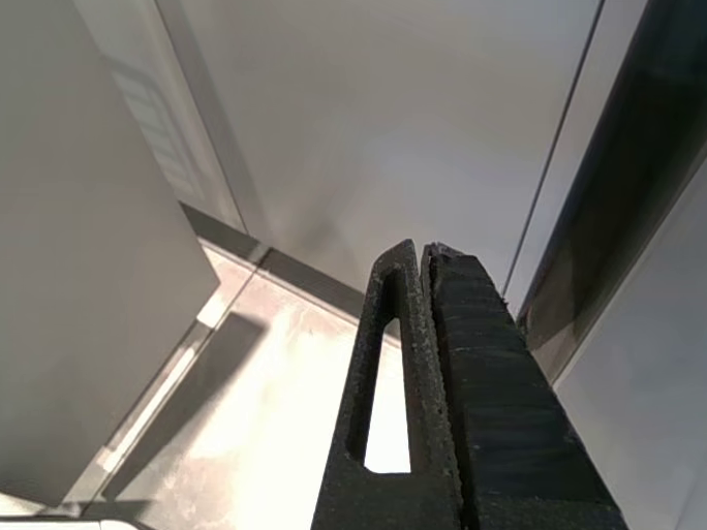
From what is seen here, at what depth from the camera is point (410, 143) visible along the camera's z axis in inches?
18.70

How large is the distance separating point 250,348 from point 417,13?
1.761 feet

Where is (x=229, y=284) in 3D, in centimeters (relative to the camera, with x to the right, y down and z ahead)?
(-15.8, 2.5, 86.5)

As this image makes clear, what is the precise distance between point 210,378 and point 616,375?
1.729ft

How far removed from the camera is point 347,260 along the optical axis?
70.2 cm

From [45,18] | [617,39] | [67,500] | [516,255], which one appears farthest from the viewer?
[67,500]

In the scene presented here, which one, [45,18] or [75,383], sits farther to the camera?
[75,383]

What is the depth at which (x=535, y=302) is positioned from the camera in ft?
1.897

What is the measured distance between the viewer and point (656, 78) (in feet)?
1.107

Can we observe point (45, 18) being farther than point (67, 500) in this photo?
No

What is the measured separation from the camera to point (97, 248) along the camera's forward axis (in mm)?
562

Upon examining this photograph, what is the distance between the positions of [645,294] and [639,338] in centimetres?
4.5

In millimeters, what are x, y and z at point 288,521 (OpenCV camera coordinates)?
(-74, 295, 761)

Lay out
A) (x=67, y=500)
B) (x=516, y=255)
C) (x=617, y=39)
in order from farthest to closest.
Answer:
1. (x=67, y=500)
2. (x=516, y=255)
3. (x=617, y=39)

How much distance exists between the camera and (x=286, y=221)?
2.326 ft

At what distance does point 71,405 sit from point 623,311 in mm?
512

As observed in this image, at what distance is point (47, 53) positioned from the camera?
430 mm

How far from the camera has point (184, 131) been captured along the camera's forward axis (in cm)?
67.2

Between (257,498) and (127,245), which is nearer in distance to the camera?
(127,245)

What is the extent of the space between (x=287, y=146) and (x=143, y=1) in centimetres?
15.5

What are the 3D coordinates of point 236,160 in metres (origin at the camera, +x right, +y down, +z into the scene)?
(-0.114, -0.101, 0.659)

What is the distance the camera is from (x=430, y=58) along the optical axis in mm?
397

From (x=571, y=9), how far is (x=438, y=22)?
74 mm
